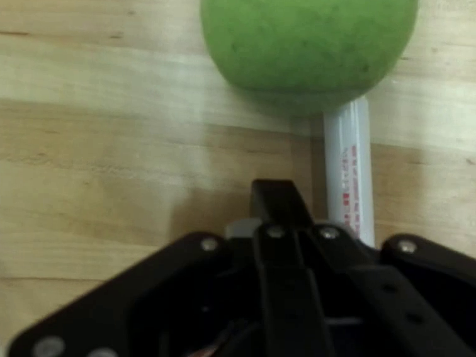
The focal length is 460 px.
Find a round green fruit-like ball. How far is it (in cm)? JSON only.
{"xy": [310, 12], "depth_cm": 11.6}
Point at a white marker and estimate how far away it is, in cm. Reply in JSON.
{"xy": [349, 170], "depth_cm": 16.0}
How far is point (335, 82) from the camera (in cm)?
13.0
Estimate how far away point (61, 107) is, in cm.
19.0
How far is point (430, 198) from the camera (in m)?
0.173
